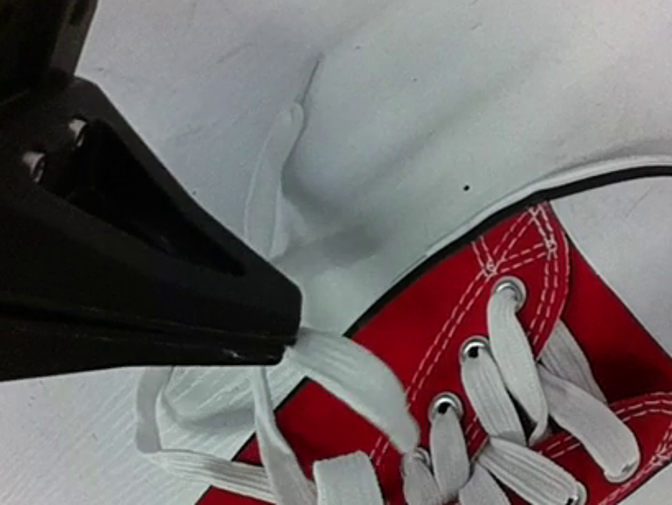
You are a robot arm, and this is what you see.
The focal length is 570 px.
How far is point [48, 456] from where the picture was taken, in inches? 8.3 in.
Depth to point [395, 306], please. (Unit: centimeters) 15.0 cm.
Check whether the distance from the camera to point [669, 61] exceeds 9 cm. Yes.
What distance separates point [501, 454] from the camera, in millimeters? 121 mm.
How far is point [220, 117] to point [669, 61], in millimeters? 161 mm.
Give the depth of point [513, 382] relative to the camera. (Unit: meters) 0.123 m.
